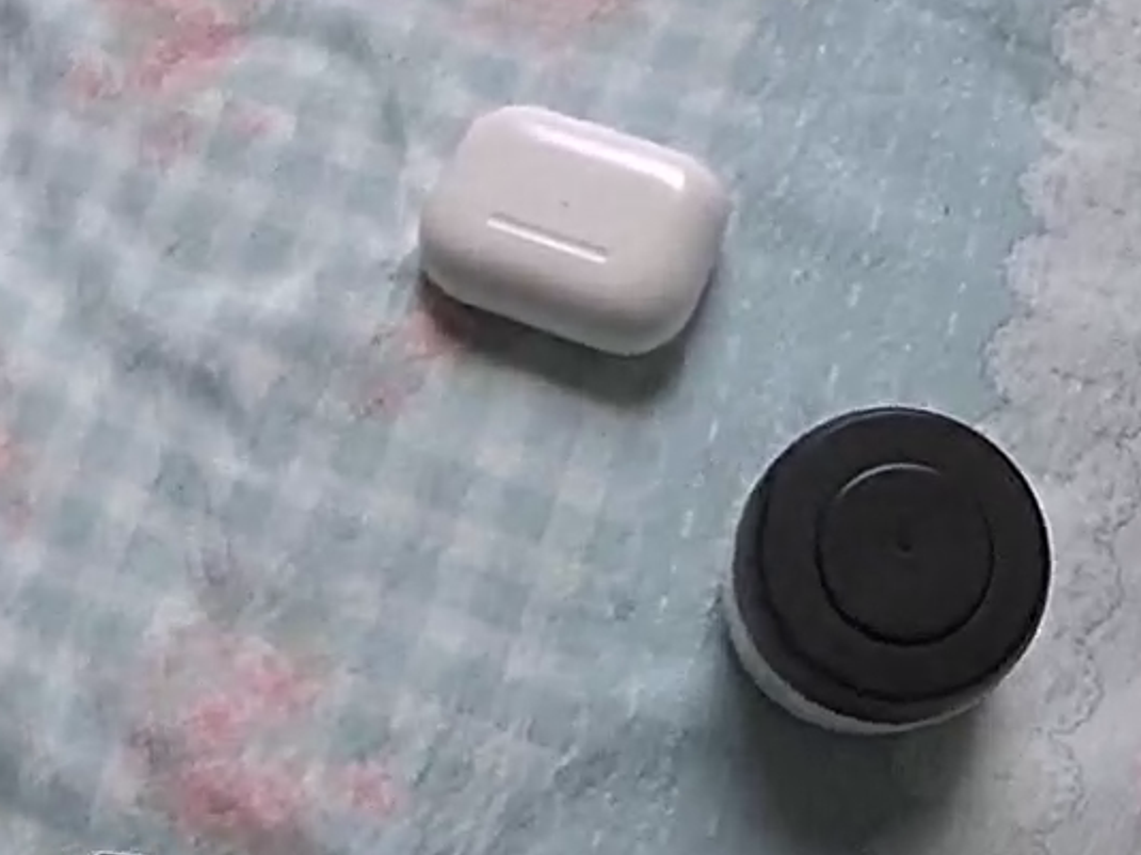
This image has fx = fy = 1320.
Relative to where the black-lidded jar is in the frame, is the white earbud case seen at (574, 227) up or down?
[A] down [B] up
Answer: B
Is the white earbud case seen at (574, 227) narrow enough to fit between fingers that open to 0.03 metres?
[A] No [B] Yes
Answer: A
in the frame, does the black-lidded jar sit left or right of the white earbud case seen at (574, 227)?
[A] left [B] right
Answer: B
